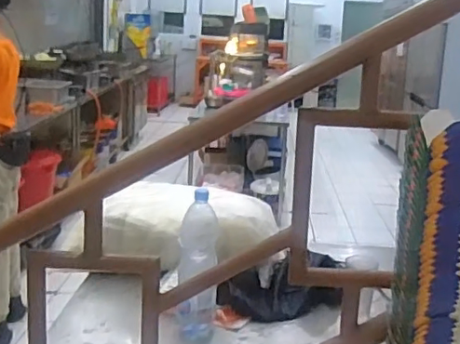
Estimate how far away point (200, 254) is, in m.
1.200
